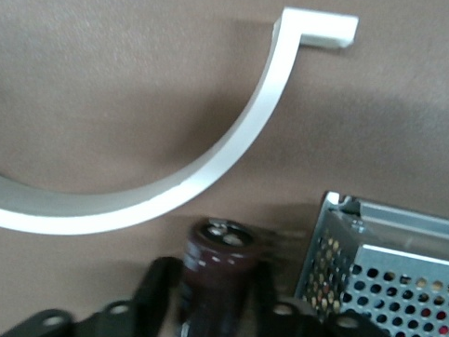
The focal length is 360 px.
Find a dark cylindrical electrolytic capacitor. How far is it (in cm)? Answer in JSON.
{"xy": [223, 250], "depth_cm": 13.1}
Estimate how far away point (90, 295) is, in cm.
15.8
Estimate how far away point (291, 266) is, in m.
0.161
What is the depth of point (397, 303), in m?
0.126
